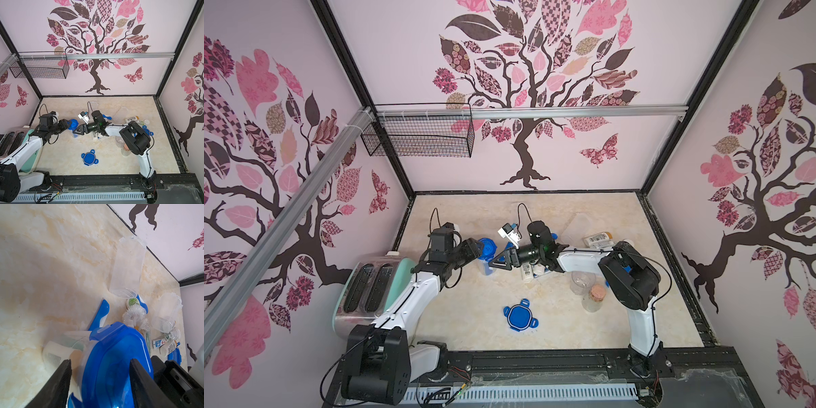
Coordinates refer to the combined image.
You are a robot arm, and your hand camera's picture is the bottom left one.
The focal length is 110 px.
Left of the end effector or right of it, where's the round tub at 133,303?
Answer: right
How far must I push the gripper forward so the fingertips line up with the toothpaste tube at 160,342? Round it.
Answer: 26 cm
Relative to the TCP, is the toothpaste tube at 160,342 off to the right? (Y/N)
Answer: Y
Would moving the gripper 10 cm in its pointing direction leave it still before the blue toothbrush at 100,317? (Y/N)
Answer: Y
How far must the jaws travel forward to reach the level of the round tub at 133,303? Round it.
Answer: 25 cm
